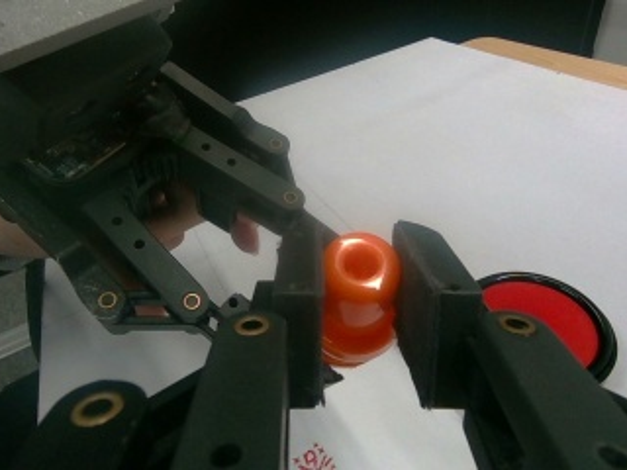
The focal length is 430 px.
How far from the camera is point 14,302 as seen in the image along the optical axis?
4.334 feet

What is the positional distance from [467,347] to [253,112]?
0.426m

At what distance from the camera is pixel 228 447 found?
46 mm

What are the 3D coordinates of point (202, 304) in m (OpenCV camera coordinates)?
(-0.031, 0.020, 0.121)

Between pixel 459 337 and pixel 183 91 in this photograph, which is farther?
pixel 183 91

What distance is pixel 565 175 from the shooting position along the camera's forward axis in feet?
0.959

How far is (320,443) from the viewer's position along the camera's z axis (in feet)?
0.588

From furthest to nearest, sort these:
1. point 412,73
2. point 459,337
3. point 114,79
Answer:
point 412,73 > point 114,79 > point 459,337

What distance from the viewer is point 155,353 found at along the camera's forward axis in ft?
0.760

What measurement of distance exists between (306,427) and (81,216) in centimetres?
12.5

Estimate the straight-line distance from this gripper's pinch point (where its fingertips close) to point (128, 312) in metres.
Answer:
0.068

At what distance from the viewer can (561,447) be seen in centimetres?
4.4

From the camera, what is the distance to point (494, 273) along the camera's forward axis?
0.720 feet

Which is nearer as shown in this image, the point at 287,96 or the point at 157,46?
the point at 157,46

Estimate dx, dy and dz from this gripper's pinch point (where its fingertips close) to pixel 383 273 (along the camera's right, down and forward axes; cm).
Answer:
(0.3, 0.1, -2.8)

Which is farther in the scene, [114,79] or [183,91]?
[183,91]

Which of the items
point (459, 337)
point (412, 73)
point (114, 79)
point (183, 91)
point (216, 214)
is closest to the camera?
point (459, 337)

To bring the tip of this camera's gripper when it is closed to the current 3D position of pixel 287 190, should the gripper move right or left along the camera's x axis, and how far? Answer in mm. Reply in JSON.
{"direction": "left", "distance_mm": 20}

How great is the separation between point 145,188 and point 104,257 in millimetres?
36

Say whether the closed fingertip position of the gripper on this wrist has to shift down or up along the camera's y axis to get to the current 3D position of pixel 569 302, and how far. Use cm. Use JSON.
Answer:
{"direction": "down", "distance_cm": 2.6}

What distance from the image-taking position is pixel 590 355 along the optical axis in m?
0.176

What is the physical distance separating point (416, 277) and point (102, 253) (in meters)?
0.095

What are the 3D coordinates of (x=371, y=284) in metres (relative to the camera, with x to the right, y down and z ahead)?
(0.011, 0.010, 0.084)

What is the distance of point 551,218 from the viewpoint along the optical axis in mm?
262

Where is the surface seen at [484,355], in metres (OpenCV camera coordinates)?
(0.026, 0.018, 0.063)

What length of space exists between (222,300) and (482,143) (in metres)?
0.238
